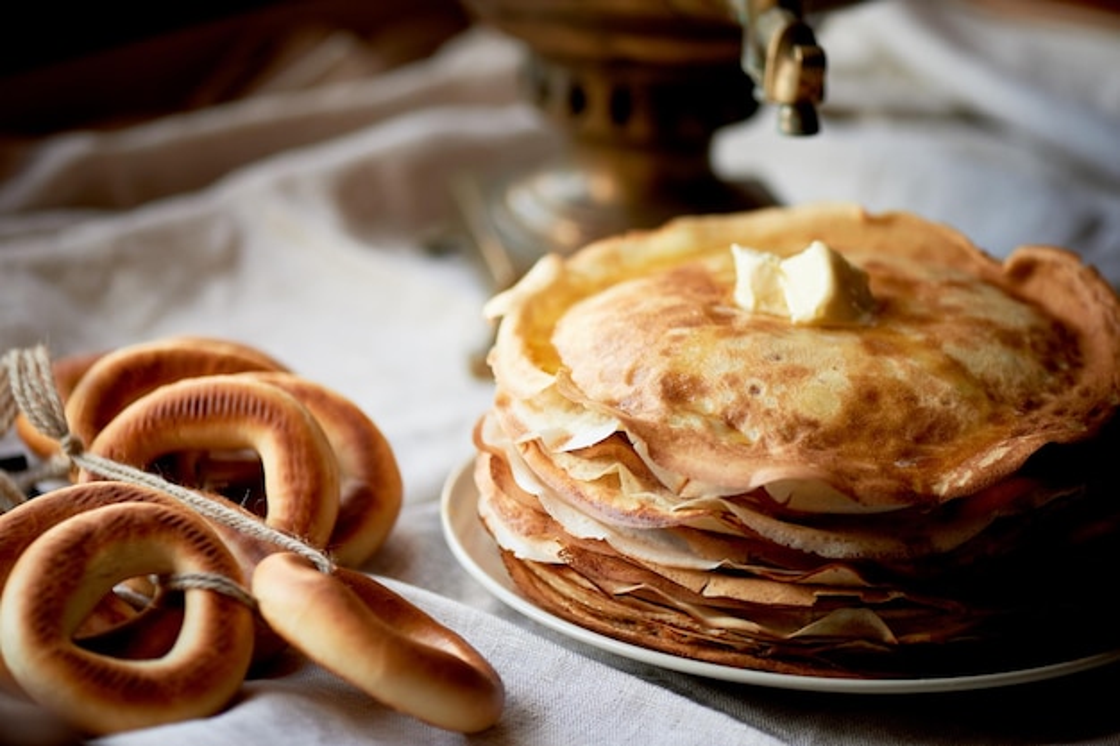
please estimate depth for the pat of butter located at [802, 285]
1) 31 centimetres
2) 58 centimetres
2
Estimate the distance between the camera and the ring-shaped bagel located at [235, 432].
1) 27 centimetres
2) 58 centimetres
2
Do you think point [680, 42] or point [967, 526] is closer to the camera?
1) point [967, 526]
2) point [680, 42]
1
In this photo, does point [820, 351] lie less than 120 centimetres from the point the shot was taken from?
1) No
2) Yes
2
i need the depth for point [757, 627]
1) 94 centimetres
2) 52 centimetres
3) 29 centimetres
2
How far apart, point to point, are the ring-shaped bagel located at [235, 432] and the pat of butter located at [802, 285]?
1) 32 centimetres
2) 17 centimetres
2
